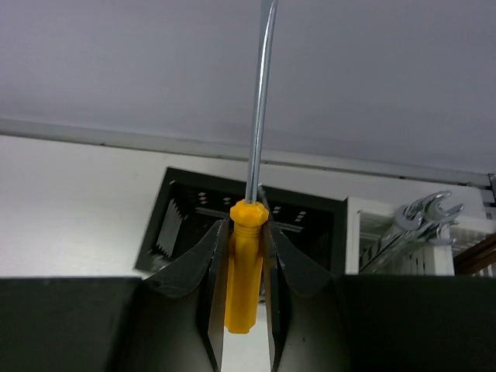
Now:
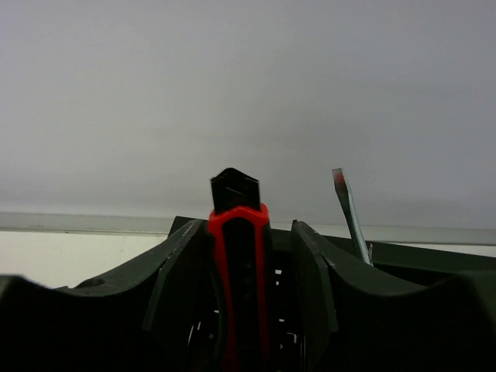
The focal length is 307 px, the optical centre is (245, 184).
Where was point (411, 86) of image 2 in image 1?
[340, 72]
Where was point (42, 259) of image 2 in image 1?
[90, 164]
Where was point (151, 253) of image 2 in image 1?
on the gripper
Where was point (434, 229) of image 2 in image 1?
[365, 162]
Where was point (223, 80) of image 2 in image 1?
[205, 59]
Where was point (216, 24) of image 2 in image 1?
[197, 25]
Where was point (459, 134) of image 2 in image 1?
[380, 104]
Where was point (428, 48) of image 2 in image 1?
[351, 50]
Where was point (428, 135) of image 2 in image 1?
[356, 103]
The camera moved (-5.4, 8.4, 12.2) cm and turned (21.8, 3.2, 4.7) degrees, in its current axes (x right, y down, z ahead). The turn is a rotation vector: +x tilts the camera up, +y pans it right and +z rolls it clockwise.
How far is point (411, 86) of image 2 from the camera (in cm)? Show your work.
Same point in image 1: (340, 72)
Lens distortion: small
Corrected for the turn = (340, 72) rotated by (-21.8, -3.2, -4.7) degrees = (312, 188)
Parallax in y = 188 - 86 = 102 px
Pixels from centre = 188 - 184 = 4 px
Depth = (focal length * move down - pixels from centre * move ahead) / parallax = (307 * 8.4 - 4 * 12.2) / 102 = (2578.8 - 48.8) / 102 = 2530 / 102 = 24.8 cm
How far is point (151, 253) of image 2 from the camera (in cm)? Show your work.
Same point in image 1: it moves with the camera, so can't triangulate
Depth: about 10.1 cm
